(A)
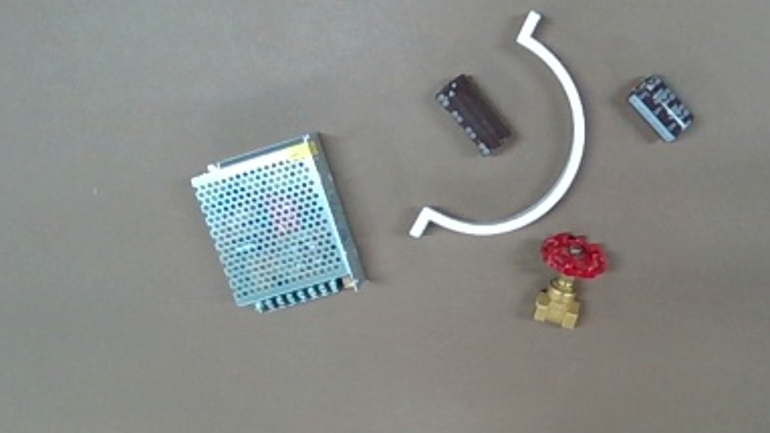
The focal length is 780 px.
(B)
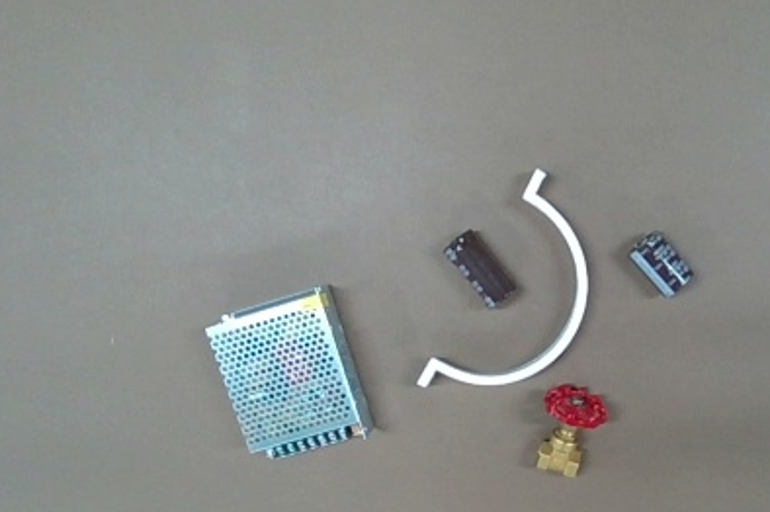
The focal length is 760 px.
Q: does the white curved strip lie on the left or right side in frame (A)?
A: Right.
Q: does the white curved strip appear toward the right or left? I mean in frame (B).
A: Right.
